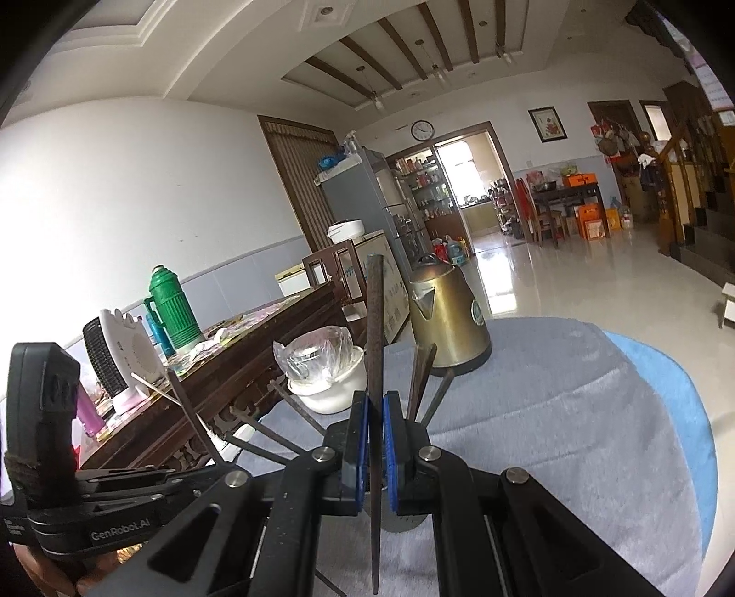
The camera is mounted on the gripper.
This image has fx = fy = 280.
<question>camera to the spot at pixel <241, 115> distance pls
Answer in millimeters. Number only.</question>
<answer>2161</answer>
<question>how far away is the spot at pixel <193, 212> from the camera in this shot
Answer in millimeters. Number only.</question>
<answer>1677</answer>
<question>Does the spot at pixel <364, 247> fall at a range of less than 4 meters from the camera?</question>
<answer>yes</answer>
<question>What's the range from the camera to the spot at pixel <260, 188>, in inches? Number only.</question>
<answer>92.5</answer>
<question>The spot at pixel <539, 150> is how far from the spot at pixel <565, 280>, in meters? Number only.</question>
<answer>2.577</answer>
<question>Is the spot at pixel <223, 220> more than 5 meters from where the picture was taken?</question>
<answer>no</answer>
